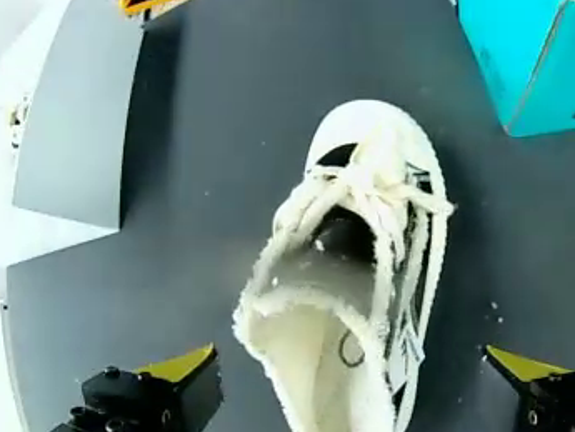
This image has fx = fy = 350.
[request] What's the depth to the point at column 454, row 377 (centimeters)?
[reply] That's 21.3 cm.
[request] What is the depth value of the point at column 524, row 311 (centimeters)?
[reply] Its depth is about 20.2 cm.
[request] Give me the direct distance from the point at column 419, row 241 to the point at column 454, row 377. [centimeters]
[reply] About 11.2 cm, straight-line.
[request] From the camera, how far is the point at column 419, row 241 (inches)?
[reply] 7.6 in or so.
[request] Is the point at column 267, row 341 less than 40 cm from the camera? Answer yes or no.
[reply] Yes.
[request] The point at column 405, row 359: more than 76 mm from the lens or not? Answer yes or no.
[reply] Yes.
